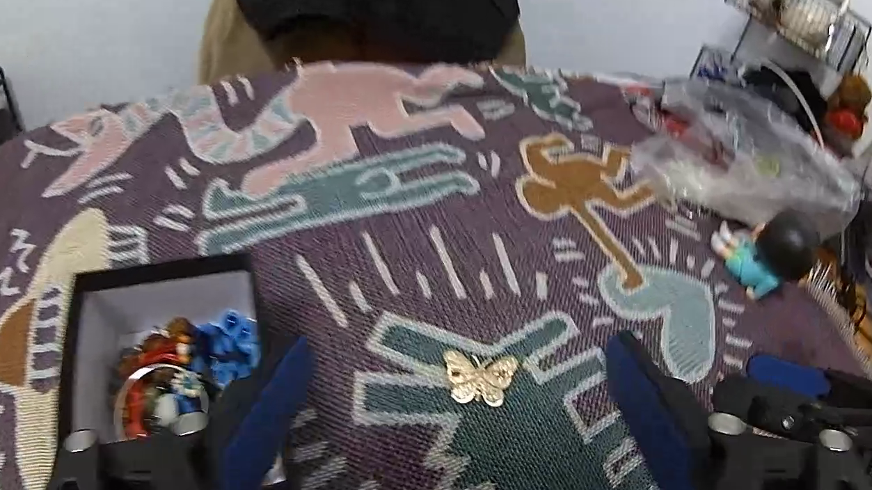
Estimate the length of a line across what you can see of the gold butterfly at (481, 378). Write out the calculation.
Actual size ≈ 3.7 cm
Edge pixels: (445, 375), (511, 382)
Apparent size = √((511 − 445)² + (382 − 375)²) = 66 px
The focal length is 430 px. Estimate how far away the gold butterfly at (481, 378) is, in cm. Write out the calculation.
Distance from the camera = focal length × actual size / apparent size = 430 × 3.7 / 66 = 24.1 cm
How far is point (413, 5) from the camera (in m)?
0.589
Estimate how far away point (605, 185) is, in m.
0.395
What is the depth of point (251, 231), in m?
0.273
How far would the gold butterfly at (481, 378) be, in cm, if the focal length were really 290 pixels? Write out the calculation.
Distance from the camera = focal length × actual size / apparent size = 290 × 3.7 / 66 = 16.3 cm
